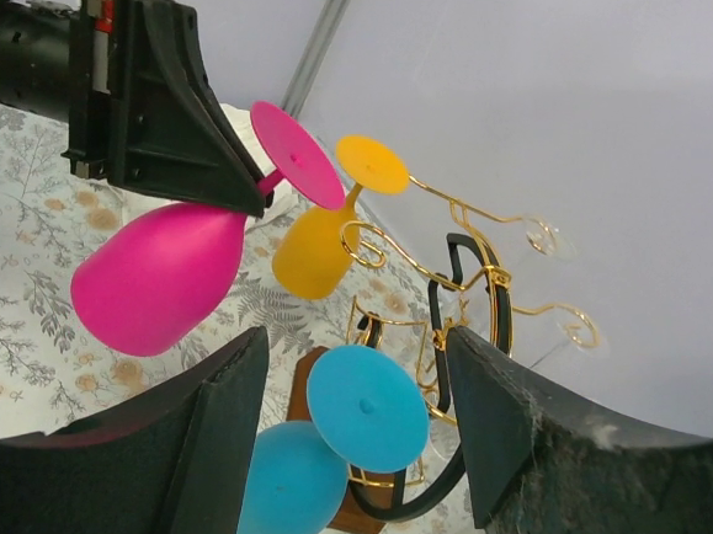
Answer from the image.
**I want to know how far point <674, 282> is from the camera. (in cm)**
around 62 cm

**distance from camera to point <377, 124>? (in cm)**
around 92 cm

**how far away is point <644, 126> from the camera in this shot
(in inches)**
around 24 in

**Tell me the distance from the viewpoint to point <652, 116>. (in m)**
around 0.61 m

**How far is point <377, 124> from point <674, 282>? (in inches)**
around 22 in

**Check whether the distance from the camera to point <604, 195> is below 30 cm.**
nope

